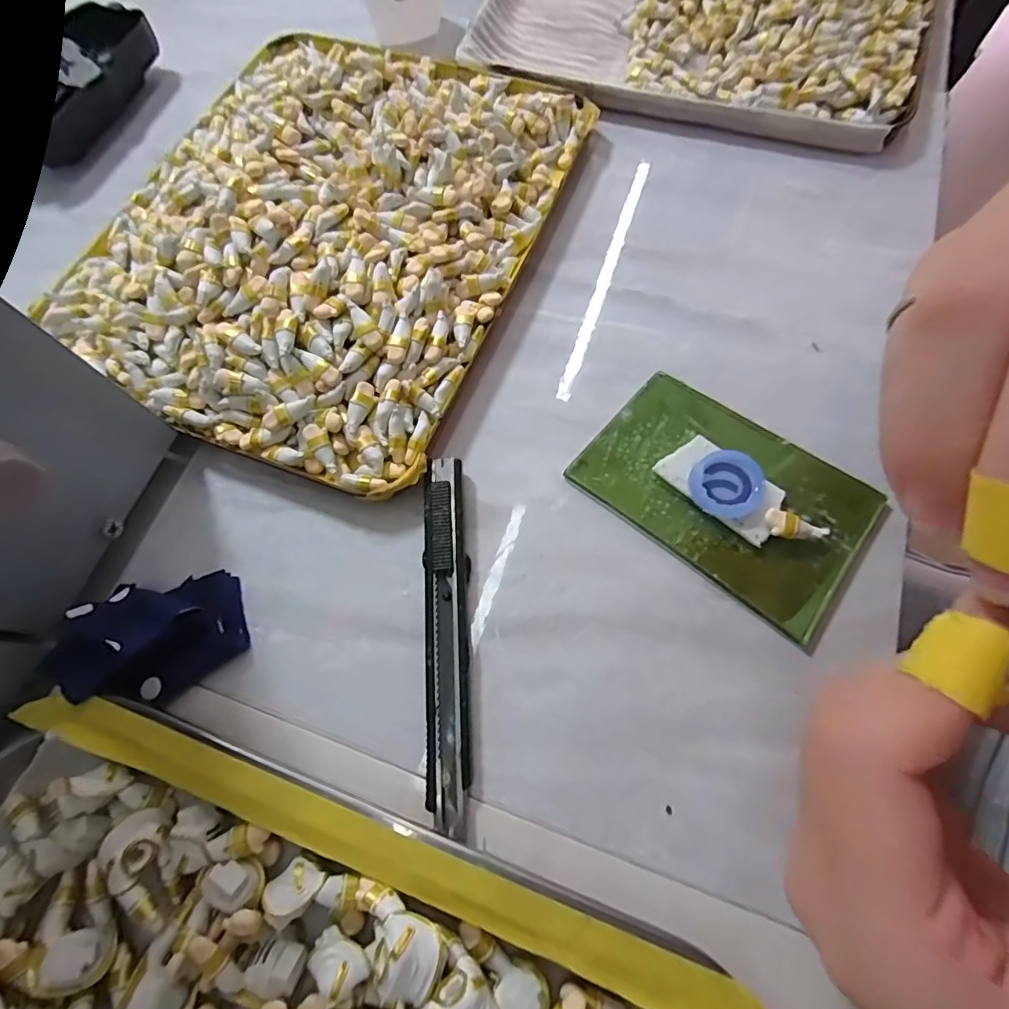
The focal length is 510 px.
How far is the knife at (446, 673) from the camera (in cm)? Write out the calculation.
Edges: (446, 459), (446, 837)
Actual span across the line of sight: about 13.7 cm
Span in pixels = 837 - 459 = 378 px
Depth = focal length * actual span / span in pixels = 510 * 13.7 / 378 = 18.5 cm
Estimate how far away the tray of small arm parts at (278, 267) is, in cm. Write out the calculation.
Edges: (403, 53), (206, 443)
Actual span across the line of sight: about 20.5 cm
Span in pixels = sqrt((403 - 206)^2 + (443 - 53)^2) = 437 px
Depth = focal length * actual span / span in pixels = 510 * 20.5 / 437 = 23.9 cm
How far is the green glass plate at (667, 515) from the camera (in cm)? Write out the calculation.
Edges: (620, 410), (851, 578)
Actual span across the line of sight: about 11.0 cm
Span in pixels = sqrt((851 - 620)^2 + (578 - 410)^2) = 286 px
Depth = focal length * actual span / span in pixels = 510 * 11.0 / 286 = 19.6 cm
